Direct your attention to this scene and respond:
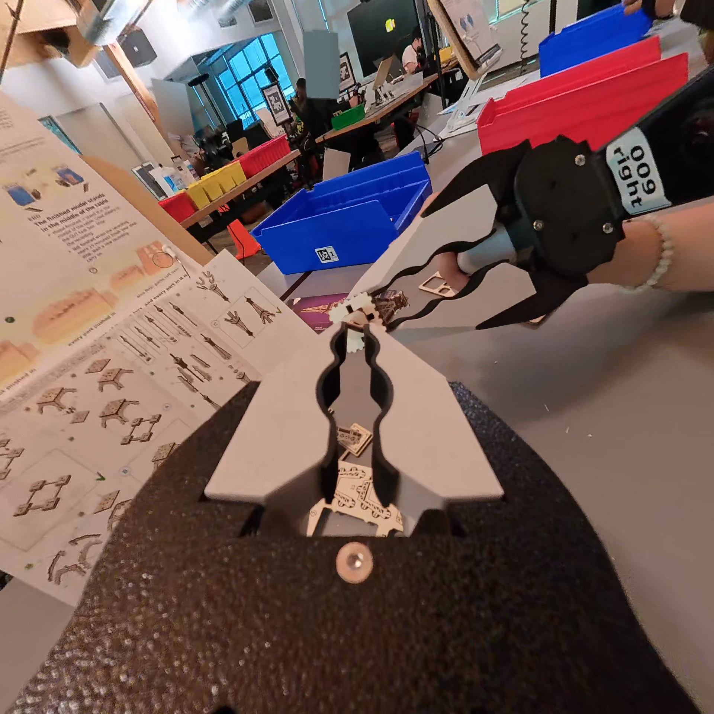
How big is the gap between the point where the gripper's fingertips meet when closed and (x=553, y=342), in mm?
220

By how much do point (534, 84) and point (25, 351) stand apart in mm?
958

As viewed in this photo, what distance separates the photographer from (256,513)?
6.1cm

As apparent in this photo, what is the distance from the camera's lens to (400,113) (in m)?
2.93

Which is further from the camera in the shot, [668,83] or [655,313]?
[668,83]

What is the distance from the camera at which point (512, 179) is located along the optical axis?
164mm

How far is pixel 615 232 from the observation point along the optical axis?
0.17 metres

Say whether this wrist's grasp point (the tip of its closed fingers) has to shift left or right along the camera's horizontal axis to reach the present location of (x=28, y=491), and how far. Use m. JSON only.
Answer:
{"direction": "left", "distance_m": 0.270}

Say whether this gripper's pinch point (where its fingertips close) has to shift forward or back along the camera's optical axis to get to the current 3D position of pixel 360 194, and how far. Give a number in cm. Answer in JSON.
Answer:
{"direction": "forward", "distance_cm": 48.8}

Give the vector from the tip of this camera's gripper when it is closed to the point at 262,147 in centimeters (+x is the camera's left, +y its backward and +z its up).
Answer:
(60.0, -174.8, 131.3)

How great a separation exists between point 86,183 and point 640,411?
58.9 cm

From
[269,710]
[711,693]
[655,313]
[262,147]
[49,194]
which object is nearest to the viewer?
[269,710]

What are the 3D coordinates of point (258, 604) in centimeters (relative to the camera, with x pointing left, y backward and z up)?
(1.5, -4.5, -3.7)

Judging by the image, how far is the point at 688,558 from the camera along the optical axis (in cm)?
15.4

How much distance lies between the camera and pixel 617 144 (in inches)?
5.94

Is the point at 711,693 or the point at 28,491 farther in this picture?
the point at 28,491

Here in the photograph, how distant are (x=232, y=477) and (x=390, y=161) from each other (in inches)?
25.82

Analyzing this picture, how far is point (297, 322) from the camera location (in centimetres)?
39.5

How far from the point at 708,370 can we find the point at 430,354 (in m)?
0.20

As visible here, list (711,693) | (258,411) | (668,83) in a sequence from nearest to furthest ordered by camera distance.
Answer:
(258,411) → (711,693) → (668,83)

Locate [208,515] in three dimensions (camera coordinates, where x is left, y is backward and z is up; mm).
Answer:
(30, -60, -32)

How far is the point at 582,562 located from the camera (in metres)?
0.05

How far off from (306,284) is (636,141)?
1.588 feet

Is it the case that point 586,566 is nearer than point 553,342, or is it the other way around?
point 586,566

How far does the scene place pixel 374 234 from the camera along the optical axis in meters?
0.48

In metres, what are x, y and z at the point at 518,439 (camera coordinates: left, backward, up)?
(-0.042, -0.077, -0.021)

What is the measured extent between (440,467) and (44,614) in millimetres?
414
